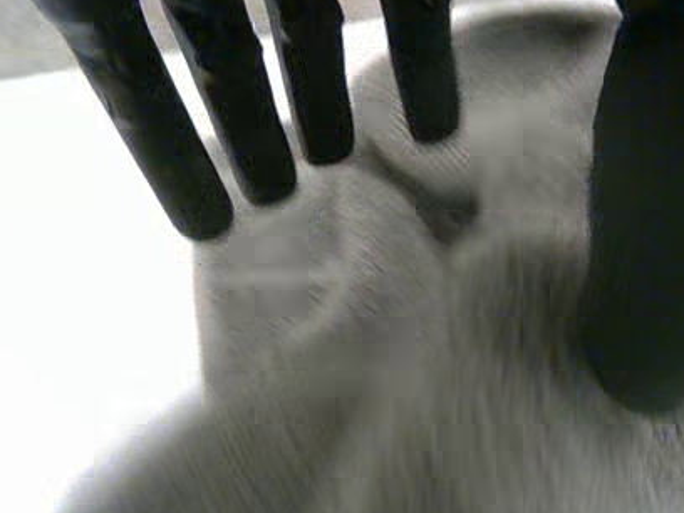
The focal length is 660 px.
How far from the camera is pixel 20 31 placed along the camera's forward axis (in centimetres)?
72.6

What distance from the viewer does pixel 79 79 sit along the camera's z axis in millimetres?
704

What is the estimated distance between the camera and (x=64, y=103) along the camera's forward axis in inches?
24.76

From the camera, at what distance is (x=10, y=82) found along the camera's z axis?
2.360 ft
